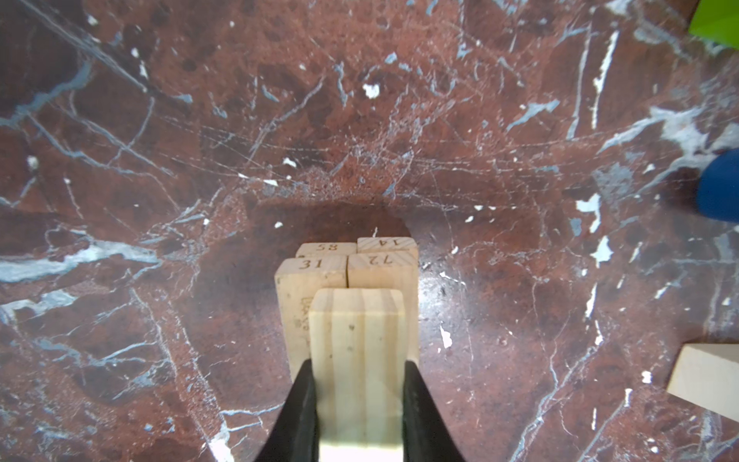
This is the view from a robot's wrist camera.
As far as I can tell, the spot at pixel (x=139, y=15) is 9.3 cm from the camera.
The scene depth at the spot at pixel (x=90, y=92) is 9.8 cm.
Relative to the spot at pixel (x=297, y=430), the spot at pixel (x=491, y=403) is further back by 8.1 cm.
Relative to the camera, the spot at pixel (x=70, y=333) sits at a depth of 12.5 cm.
In this image, the depth of the spot at pixel (x=673, y=257) is roughly 12.5 cm.
From the viewpoint of this photo, the spot at pixel (x=457, y=86) is 10.2 cm away.
